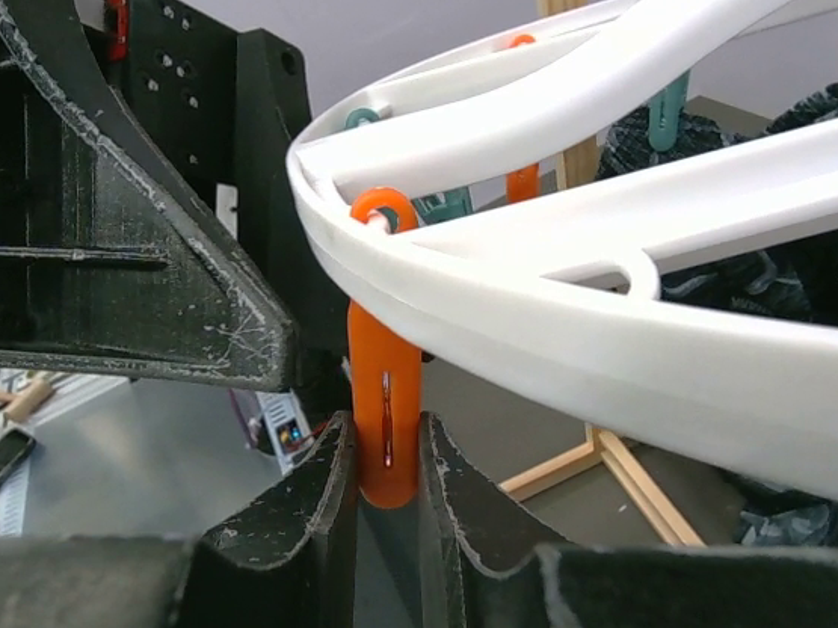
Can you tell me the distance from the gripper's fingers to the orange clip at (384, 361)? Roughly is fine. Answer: ~4 centimeters
